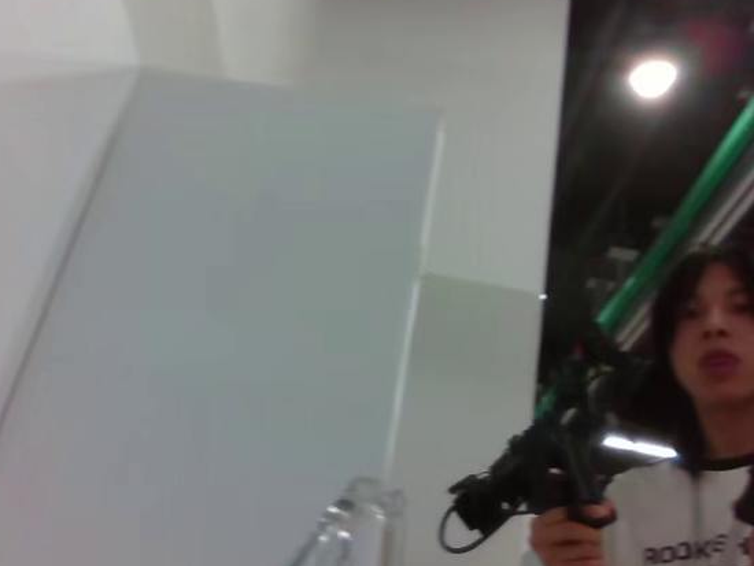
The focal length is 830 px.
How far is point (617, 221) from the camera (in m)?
4.485
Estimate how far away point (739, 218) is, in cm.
327.8
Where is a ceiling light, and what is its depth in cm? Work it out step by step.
Pixel: (651, 78)
Endpoints: (639, 63), (667, 90)
Size in pixels = sqrt((667 - 639)^2 + (90 - 63)^2) = 39 px
Actual size ≈ 15.5 cm
Distance = focal length * actual size / size in pixels = 830 * 15.5 / 39 = 329.9 cm
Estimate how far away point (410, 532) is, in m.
1.808
